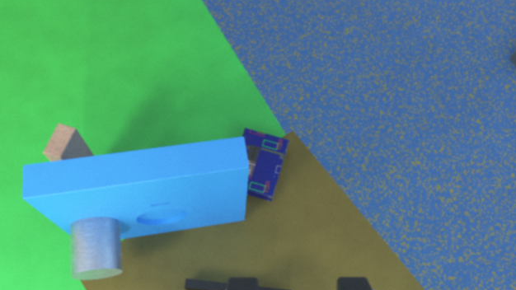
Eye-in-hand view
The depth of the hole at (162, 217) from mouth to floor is 6 mm.
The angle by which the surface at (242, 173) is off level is 90°.
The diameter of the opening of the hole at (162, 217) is 50 mm.
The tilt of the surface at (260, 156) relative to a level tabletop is 0°.
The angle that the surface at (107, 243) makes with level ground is 41°.
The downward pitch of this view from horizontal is 65°.
